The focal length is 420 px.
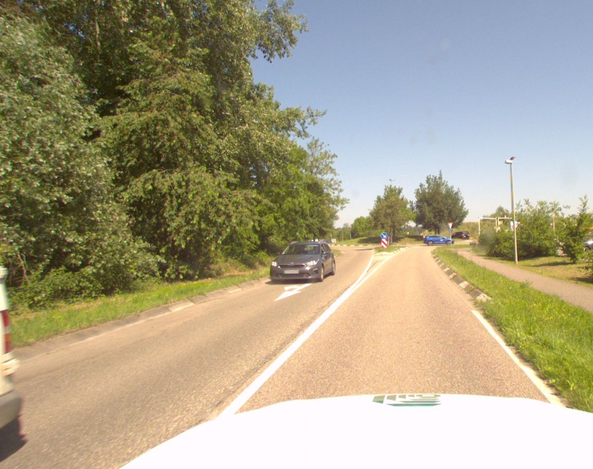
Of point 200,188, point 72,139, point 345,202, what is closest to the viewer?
point 72,139

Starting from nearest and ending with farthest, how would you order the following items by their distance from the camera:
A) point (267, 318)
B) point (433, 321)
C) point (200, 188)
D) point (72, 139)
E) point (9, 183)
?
1. point (9, 183)
2. point (433, 321)
3. point (267, 318)
4. point (72, 139)
5. point (200, 188)

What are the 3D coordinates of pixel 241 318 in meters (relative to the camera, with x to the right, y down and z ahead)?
(-0.96, 1.60, 8.66)

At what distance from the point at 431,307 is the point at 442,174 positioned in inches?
2590

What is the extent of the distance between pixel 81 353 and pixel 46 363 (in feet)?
0.91

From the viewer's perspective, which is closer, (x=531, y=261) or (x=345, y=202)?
(x=531, y=261)

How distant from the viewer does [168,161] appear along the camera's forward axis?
17810mm

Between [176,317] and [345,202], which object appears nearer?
[176,317]

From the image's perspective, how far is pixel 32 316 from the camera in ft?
11.7

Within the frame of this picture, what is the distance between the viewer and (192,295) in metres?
11.3

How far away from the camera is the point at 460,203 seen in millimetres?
68132

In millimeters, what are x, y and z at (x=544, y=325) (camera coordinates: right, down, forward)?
(3671, 1355, 5551)

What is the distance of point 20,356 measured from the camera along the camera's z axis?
341 cm

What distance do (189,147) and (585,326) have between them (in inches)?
542

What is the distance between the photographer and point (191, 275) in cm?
1915

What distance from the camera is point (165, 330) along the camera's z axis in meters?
8.00

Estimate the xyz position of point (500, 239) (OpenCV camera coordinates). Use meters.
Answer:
(16.58, 0.45, 31.28)

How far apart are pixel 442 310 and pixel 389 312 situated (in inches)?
42.0

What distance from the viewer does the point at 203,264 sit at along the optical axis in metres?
20.6

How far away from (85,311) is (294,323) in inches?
164

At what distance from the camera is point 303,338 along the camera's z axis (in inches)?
256

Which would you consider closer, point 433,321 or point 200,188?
point 433,321

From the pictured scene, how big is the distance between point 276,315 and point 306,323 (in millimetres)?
1079
